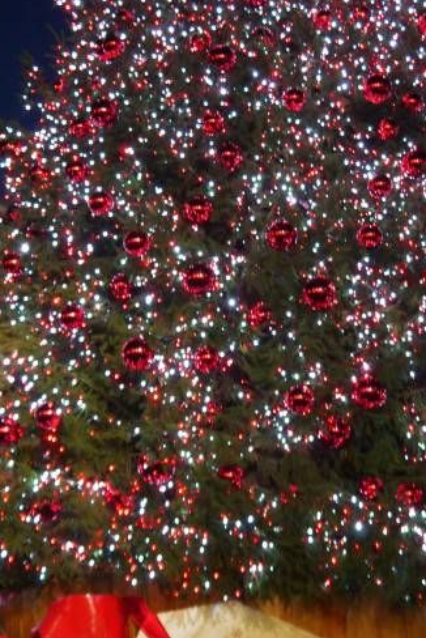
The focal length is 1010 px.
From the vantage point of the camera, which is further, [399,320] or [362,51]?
[362,51]

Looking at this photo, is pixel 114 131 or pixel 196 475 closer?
pixel 196 475

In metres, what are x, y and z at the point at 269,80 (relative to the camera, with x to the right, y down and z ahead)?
(0.45, -1.90, 7.92)

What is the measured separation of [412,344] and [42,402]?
2.52 m

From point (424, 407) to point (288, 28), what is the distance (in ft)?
11.9

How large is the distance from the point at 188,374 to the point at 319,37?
3.38 m

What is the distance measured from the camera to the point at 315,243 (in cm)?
706

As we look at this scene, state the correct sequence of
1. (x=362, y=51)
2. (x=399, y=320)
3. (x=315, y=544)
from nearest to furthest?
(x=315, y=544), (x=399, y=320), (x=362, y=51)

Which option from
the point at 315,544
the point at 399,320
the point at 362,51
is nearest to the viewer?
the point at 315,544

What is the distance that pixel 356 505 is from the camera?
5917 mm

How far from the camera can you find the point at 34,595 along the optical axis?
625cm

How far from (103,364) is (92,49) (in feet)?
10.4

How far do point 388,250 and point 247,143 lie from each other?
1.38 meters

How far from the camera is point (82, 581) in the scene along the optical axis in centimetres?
601

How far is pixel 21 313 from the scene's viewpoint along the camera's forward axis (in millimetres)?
7292

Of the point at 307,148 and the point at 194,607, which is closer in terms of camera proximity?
the point at 194,607

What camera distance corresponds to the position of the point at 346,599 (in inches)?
226

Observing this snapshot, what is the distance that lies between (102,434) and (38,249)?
5.85 ft

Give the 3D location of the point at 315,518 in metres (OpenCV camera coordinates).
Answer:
(0.59, 1.14, 5.82)

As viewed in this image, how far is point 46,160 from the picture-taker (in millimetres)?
8002

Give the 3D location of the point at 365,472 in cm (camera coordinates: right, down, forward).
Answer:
(97, 97, 642)

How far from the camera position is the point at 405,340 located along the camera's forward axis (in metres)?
6.81

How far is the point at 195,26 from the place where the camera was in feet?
27.8
